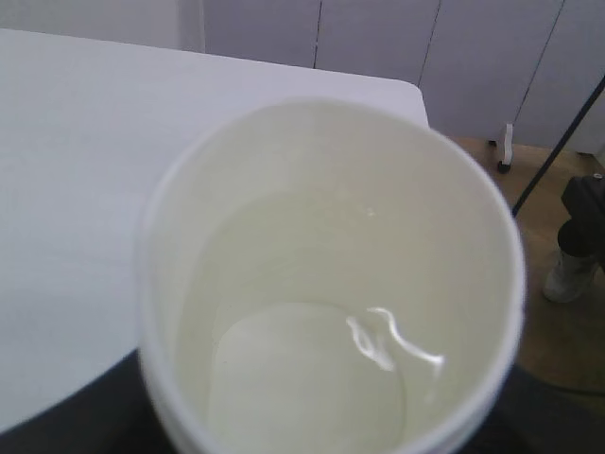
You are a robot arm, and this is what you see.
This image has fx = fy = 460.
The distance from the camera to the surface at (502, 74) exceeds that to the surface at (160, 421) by one hundred seventy centimetres.
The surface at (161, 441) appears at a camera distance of eight centimetres.
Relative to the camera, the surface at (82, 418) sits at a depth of seven centimetres.
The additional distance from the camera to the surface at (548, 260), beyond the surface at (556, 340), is twenty-four centimetres.
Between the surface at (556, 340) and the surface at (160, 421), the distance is one hundred forty-two centimetres.
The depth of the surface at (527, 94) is one hundred eighty-three centimetres.
